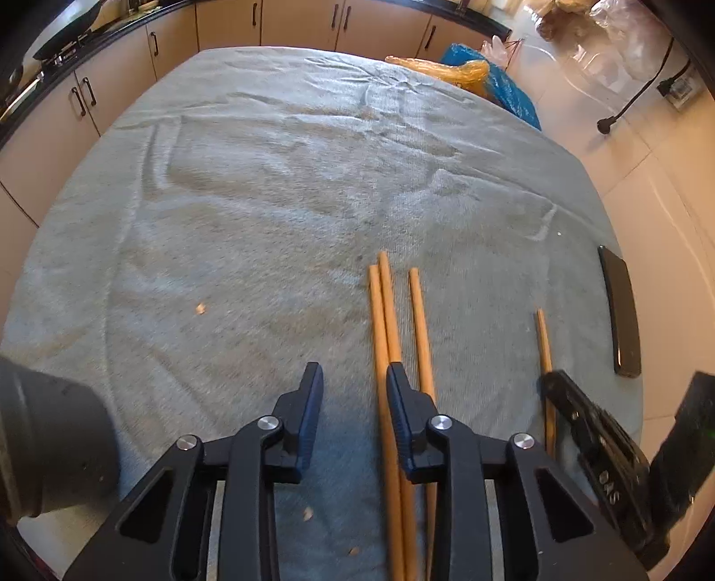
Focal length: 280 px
| the grey cloth at column 268, row 201 depth (from camera) | 16.7 centimeters. |
| camera proximity point column 156, row 212 vs point column 225, row 456 | Point column 225, row 456. |
| point column 325, row 67 z-depth | 25.5 centimeters. |
| point column 474, row 114 distance from lens | 27.9 centimeters. |
| true distance the grey cloth at column 268, row 201 to point column 156, row 212 | 8.5 centimeters. |
| camera-to-point column 410, row 198 distance | 19.2 centimeters. |
| lens-to-point column 128, row 356 distance | 11.5 centimeters. |
